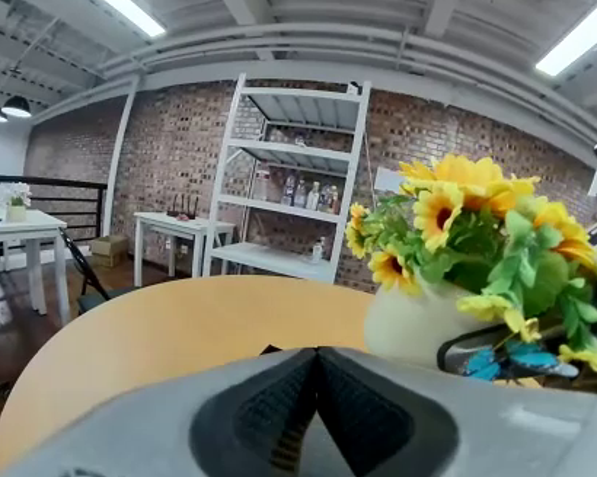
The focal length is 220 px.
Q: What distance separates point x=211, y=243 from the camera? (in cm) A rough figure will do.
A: 168 centimetres or so.
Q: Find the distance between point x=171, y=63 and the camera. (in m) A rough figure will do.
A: The camera is 2.35 metres from point x=171, y=63.
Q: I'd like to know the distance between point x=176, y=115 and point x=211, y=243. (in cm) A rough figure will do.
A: approx 199 centimetres
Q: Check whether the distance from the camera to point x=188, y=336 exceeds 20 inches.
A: No.
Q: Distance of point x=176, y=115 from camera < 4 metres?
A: Yes.
